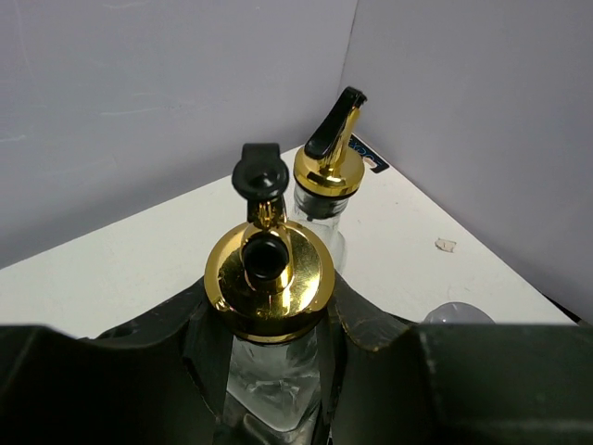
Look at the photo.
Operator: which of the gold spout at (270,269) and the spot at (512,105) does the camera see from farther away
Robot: The spot at (512,105) sits farther back.
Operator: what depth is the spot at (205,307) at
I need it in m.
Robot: It's 0.093 m away.
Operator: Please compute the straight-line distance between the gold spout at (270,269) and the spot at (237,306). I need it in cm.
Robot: About 1.4 cm apart.
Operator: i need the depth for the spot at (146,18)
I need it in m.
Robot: The spot at (146,18) sits about 0.366 m away.
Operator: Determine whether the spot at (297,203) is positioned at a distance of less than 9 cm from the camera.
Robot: No.
